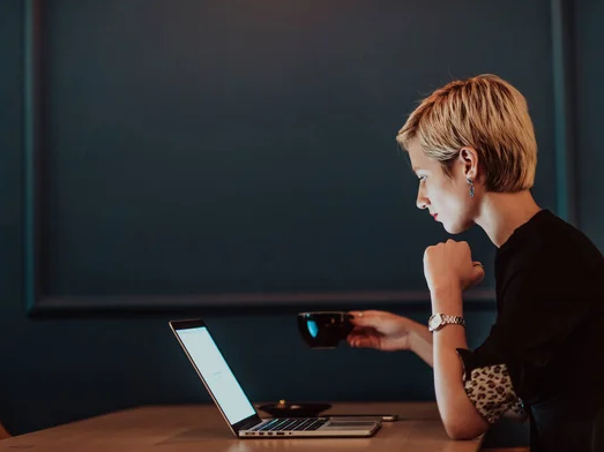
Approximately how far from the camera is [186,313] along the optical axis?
256 centimetres

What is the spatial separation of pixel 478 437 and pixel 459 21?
4.30 ft

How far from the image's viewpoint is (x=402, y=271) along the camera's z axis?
8.26 ft

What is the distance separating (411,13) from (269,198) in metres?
0.66

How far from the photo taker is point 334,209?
255 cm

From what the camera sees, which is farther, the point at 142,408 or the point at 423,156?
the point at 142,408

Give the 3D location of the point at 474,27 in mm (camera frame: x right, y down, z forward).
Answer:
(481, -557, 2547)

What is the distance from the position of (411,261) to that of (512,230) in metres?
0.74

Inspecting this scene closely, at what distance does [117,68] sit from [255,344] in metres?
0.90

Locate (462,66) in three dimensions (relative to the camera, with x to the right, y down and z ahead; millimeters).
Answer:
(448, -447, 2543)

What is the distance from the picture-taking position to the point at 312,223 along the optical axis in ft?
8.37

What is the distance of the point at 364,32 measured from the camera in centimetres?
257

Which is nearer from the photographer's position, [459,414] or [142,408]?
[459,414]

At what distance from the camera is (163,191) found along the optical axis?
8.52 feet

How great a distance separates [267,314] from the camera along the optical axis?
2.55 m

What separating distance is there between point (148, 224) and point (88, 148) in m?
0.29

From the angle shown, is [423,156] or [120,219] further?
[120,219]

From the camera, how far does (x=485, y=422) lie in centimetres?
164

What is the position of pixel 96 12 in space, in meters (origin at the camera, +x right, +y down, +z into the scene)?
(-0.60, -0.63, 2.65)

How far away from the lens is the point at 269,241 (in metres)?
2.56

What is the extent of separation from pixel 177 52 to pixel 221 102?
20 cm
